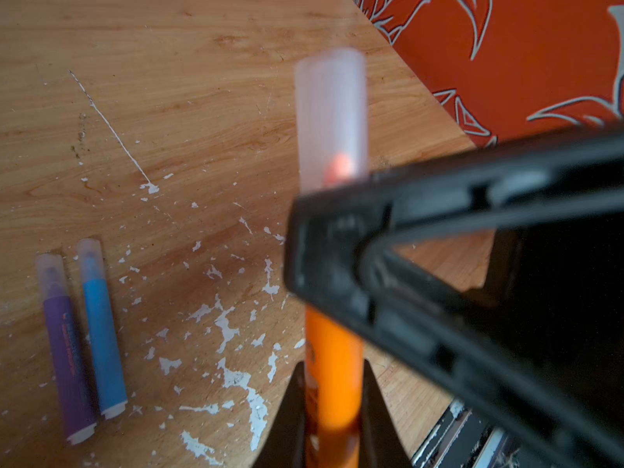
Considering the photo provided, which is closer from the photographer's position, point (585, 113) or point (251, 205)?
point (251, 205)

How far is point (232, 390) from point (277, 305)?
0.076m

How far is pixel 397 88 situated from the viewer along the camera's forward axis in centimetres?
50.3

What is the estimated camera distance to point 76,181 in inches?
10.59

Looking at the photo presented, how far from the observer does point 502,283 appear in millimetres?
77

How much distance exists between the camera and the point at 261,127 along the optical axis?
363 millimetres

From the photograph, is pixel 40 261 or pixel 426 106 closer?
pixel 40 261

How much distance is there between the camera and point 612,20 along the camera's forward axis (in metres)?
0.360

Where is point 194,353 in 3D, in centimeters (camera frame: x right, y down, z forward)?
(-10.0, 9.6, 23.7)

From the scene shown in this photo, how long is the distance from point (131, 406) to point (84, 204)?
6.88 inches

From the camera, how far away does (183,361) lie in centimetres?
23.3

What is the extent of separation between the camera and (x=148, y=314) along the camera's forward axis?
241 millimetres

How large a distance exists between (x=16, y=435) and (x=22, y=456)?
13 millimetres

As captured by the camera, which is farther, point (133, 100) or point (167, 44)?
point (167, 44)

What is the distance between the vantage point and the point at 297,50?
45.8 cm

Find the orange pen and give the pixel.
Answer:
[334,352]

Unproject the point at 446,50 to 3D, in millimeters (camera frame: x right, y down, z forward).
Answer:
(300, -380, 553)

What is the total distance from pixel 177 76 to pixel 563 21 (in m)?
0.613
